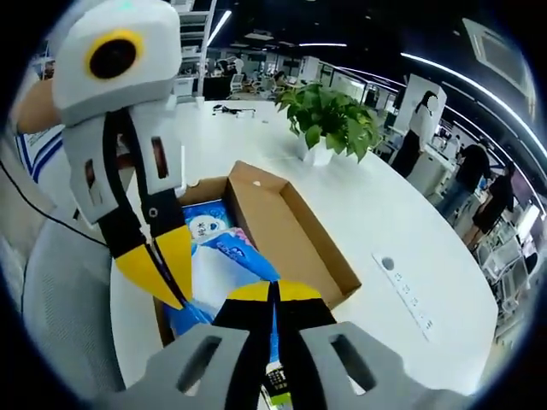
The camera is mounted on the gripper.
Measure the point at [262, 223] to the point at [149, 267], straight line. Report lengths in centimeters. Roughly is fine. About 24 cm apart.
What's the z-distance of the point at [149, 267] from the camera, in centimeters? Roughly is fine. Roughly 7 cm from the viewpoint.
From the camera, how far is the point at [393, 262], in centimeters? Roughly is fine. I'd say 36 cm.
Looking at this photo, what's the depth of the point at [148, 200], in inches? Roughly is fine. It's roughly 3 in from the lens.
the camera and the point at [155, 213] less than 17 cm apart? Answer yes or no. yes
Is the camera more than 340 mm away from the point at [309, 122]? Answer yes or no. yes
